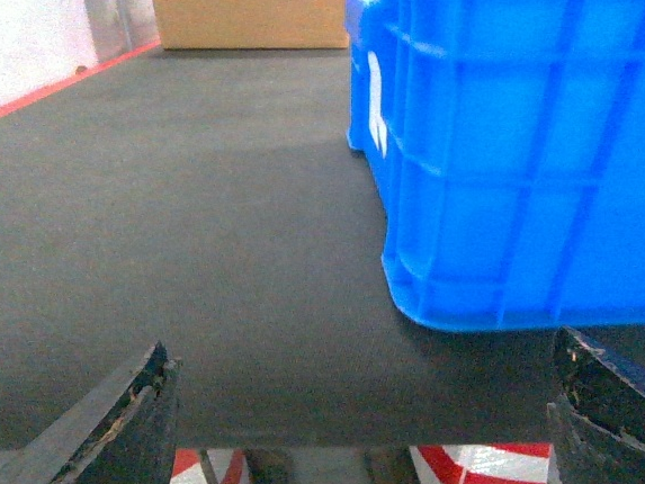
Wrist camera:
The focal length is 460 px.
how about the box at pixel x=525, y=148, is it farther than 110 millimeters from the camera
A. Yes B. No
A
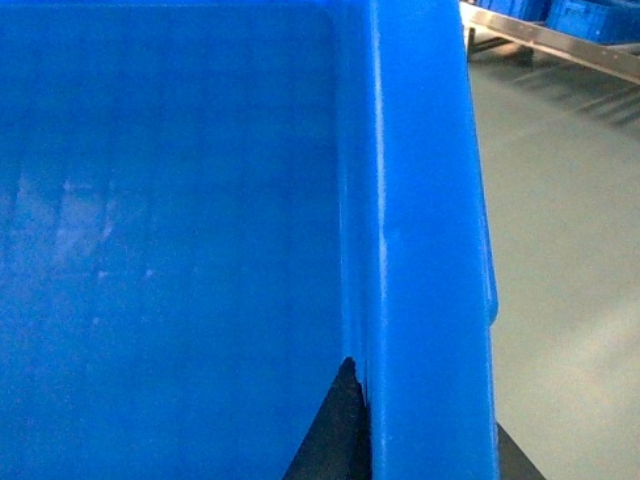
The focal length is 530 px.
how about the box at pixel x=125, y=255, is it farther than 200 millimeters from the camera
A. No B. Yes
B
